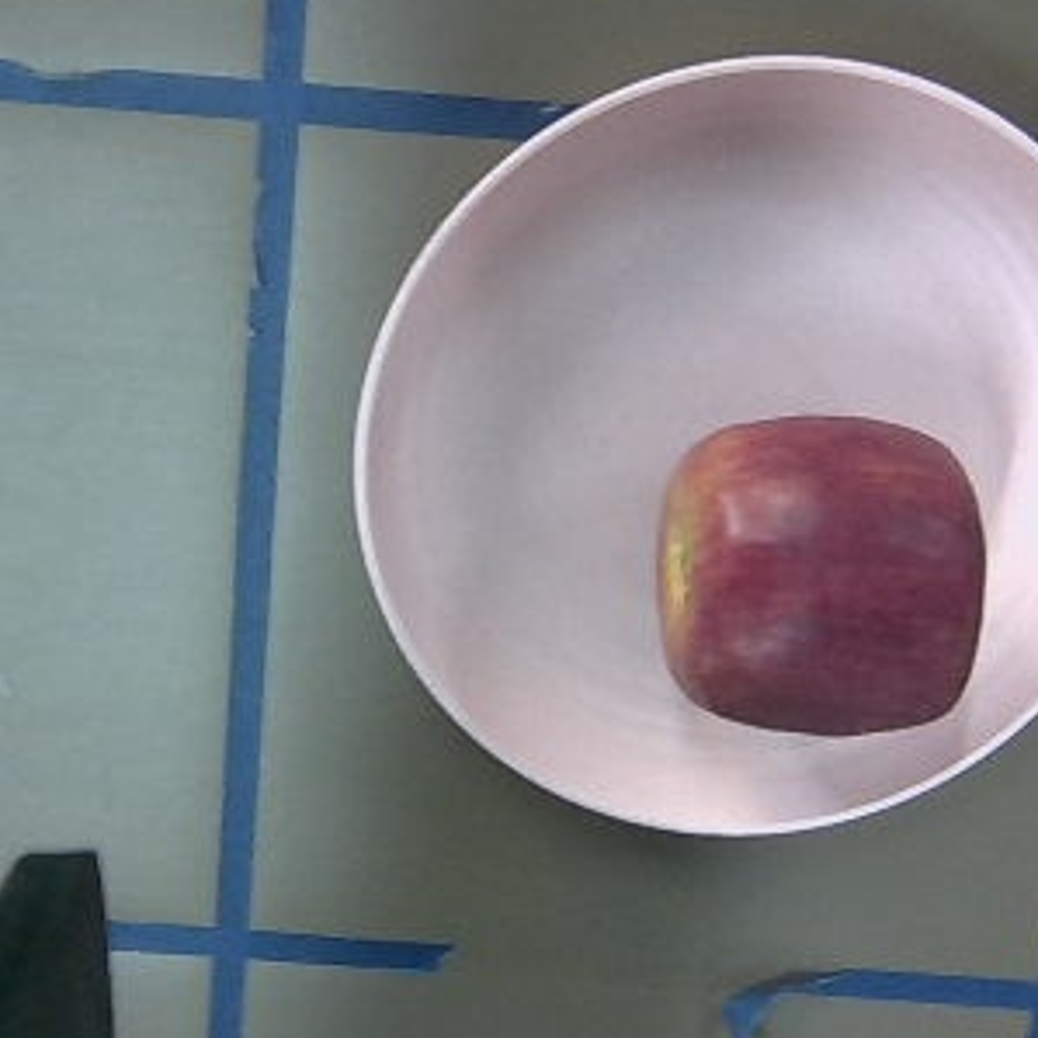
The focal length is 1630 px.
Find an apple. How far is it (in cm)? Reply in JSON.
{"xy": [817, 536], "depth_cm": 35.2}
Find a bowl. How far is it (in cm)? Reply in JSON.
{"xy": [748, 241], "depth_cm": 40.0}
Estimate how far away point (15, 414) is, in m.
0.417
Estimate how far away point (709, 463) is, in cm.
37.4
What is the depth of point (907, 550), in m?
0.351
